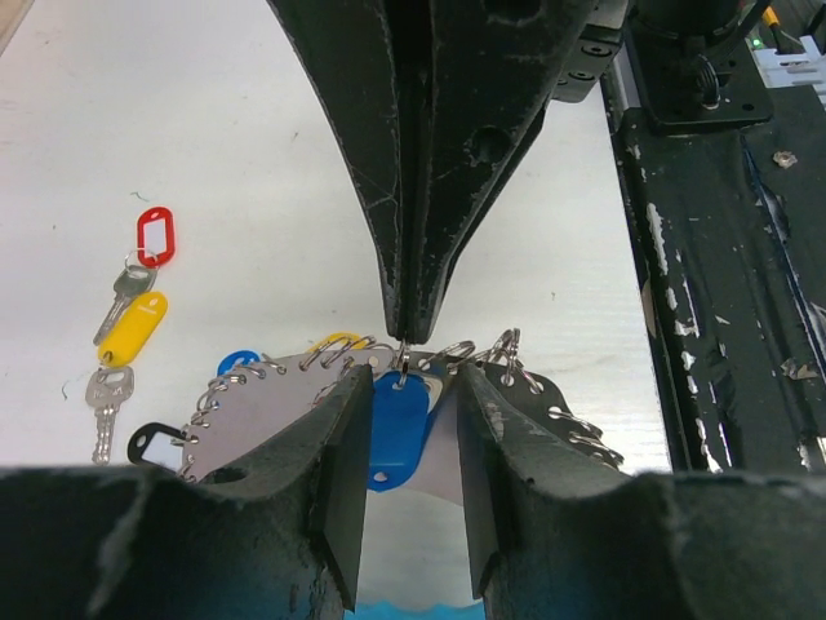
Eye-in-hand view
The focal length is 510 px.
- If you flipped this picture across its horizontal axis, on which side of the red tag @ 156,229 would the blue tag @ 400,410 be: right or left?
= right
- Should the photographer's focus distance for the red tag @ 156,229 be set farther or nearer compared with that for the blue tag @ 400,410?
= farther
- If a function returns true when its first argument is nearer the camera, does `check(the red tag @ 156,229, the blue tag @ 400,410)` return true?
= no
